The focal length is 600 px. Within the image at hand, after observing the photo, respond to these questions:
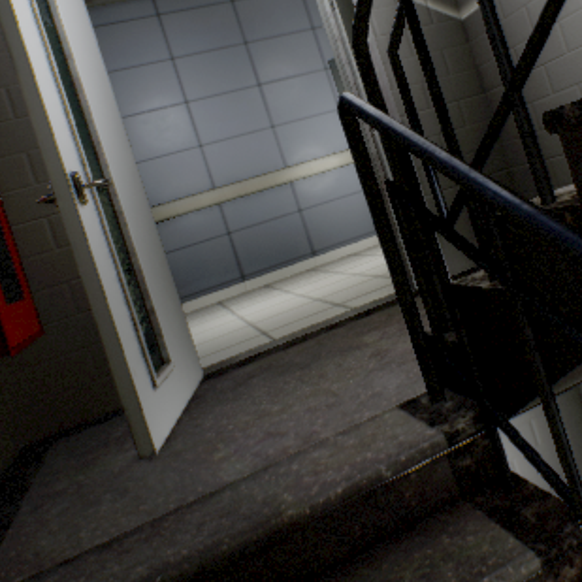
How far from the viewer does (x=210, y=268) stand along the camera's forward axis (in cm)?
650

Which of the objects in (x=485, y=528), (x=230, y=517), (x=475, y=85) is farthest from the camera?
(x=475, y=85)

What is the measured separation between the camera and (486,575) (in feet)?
4.37

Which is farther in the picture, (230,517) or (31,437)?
(31,437)

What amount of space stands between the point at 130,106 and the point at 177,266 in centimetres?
172

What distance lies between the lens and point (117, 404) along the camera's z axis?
3.21m

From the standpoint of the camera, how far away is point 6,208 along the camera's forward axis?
3.03 metres

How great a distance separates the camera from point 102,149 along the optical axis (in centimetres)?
258

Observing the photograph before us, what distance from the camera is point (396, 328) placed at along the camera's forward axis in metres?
2.83

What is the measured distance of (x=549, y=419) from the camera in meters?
1.24

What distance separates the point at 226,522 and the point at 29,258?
77.8 inches

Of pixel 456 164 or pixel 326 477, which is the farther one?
pixel 326 477

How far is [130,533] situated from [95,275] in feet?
2.82

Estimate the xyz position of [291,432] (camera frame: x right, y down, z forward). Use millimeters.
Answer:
(13, 430, 2028)

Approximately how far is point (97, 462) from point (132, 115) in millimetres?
4574

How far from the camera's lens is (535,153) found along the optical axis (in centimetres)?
113

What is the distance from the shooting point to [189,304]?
21.2ft

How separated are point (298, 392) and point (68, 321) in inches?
52.9

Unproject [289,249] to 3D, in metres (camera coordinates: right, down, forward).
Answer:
(0.01, -0.49, 6.67)

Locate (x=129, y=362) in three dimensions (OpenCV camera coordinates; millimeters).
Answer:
(-550, 227, 2248)

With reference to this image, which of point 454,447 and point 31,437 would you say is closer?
point 454,447

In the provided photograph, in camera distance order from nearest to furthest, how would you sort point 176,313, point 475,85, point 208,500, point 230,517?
point 230,517 → point 208,500 → point 176,313 → point 475,85

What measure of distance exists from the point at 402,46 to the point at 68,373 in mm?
2545
